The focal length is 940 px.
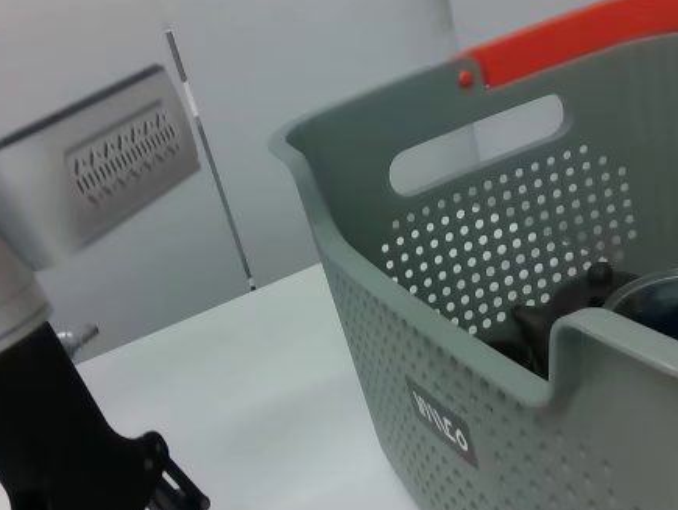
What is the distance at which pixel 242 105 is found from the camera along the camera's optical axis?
86.2cm

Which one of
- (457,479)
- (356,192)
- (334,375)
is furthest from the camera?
(334,375)

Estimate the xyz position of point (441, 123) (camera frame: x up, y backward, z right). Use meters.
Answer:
(0.073, -0.532, 0.057)

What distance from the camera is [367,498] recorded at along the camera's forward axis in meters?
0.51

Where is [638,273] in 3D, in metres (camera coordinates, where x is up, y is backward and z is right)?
(-0.012, -0.589, 0.184)

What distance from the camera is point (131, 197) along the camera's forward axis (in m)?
0.34

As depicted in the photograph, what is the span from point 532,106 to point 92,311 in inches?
17.48

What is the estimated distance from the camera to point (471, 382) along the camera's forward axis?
324mm

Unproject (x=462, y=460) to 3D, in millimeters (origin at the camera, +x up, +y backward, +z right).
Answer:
(-80, -366, 48)

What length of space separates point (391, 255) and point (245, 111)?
1.222ft

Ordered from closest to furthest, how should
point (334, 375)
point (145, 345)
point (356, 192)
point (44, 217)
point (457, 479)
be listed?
1. point (44, 217)
2. point (457, 479)
3. point (356, 192)
4. point (334, 375)
5. point (145, 345)

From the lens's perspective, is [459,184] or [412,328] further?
[459,184]

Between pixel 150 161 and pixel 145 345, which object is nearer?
pixel 150 161

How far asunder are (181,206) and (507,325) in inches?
16.01

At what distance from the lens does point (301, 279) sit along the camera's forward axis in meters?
0.80

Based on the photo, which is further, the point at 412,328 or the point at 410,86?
the point at 410,86

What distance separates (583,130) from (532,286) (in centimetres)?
9.6

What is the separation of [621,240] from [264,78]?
39.4 cm

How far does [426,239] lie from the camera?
0.54 metres

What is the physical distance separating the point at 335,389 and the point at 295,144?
8.01 inches

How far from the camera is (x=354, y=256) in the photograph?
1.318 ft

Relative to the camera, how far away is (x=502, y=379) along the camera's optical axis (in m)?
0.29

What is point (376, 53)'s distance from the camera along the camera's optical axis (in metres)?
0.87
